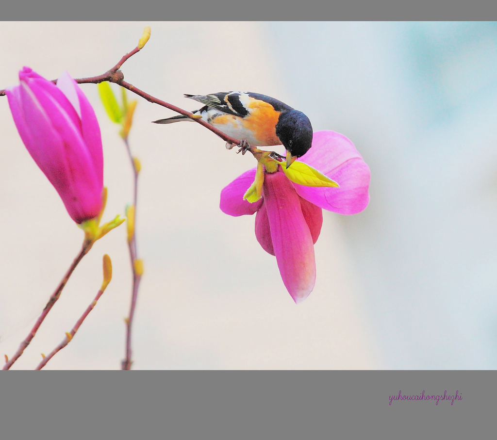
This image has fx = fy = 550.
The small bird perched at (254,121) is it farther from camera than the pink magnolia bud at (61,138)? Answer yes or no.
Yes
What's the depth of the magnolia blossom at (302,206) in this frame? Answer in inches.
19.7
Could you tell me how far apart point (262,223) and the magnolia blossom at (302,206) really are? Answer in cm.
4.4
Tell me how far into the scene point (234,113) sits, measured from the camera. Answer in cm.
53.9
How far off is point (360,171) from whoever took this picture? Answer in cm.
49.8
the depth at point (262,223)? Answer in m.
0.522
